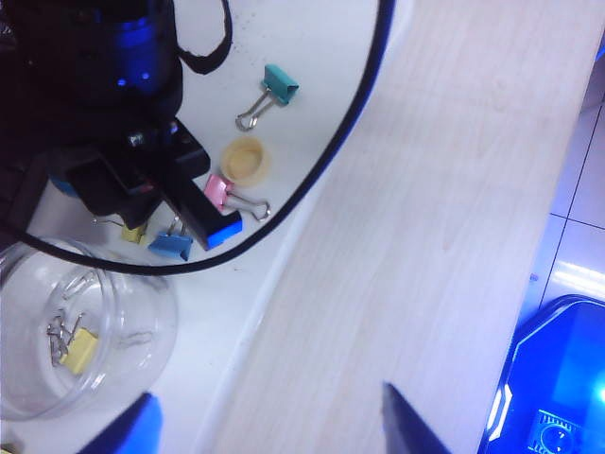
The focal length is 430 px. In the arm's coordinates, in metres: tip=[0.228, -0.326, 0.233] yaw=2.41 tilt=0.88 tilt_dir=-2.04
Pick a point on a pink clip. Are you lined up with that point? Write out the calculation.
Pink clip: at (219, 192)
Going straight down, the gripper lands at: (388, 387)
Offset right in the image ≈ -0.100 m
Offset up in the image ≈ 0.122 m
Image right, in the arm's axes = (cos(yaw), sin(yaw)) = (cos(2.41), sin(2.41)) = (-0.744, 0.668)
Image up, in the arm's axes = (-sin(yaw), cos(yaw)) = (-0.668, -0.744)
Move = offset right · image right + offset up · image up = -0.100 · (-0.744, 0.668) + 0.122 · (-0.668, -0.744) = (-0.007, -0.158) m
New position = tip + move = (0.228, -0.326) + (-0.007, -0.158) = (0.221, -0.484) m
Length of the move = √((-0.007)² + (-0.158)²) = 0.158 m
Lined up (within 0.02 m)? 0.158 ≥ 0.02, so no
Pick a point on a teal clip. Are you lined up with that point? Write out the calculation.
Teal clip: at (275, 90)
Going straight down, the gripper lands at: (388, 387)
Offset right in the image ≈ -0.062 m
Offset up in the image ≈ 0.195 m
Image right, in the arm's axes = (cos(yaw), sin(yaw)) = (cos(2.41), sin(2.41)) = (-0.744, 0.668)
Image up, in the arm's axes = (-sin(yaw), cos(yaw)) = (-0.668, -0.744)
Move = offset right · image right + offset up · image up = -0.062 · (-0.744, 0.668) + 0.195 · (-0.668, -0.744) = (-0.084, -0.186) m
New position = tip + move = (0.228, -0.326) + (-0.084, -0.186) = (0.144, -0.512) m
Length of the move = √((-0.084)² + (-0.186)²) = 0.204 m
Lined up (within 0.02 m)? 0.204 ≥ 0.02, so no
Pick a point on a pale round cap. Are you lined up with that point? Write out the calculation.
Pale round cap: at (247, 161)
Going straight down, the gripper lands at: (388, 387)
Offset right in the image ≈ -0.082 m
Offset up in the image ≈ 0.144 m
Image right, in the arm's axes = (cos(yaw), sin(yaw)) = (cos(2.41), sin(2.41)) = (-0.744, 0.668)
Image up, in the arm's axes = (-sin(yaw), cos(yaw)) = (-0.668, -0.744)
Move = offset right · image right + offset up · image up = -0.082 · (-0.744, 0.668) + 0.144 · (-0.668, -0.744) = (-0.035, -0.162) m
New position = tip + move = (0.228, -0.326) + (-0.035, -0.162) = (0.193, -0.488) m
Length of the move = √((-0.035)² + (-0.162)²) = 0.166 m
Lined up (within 0.02 m)? 0.166 ≥ 0.02, so no
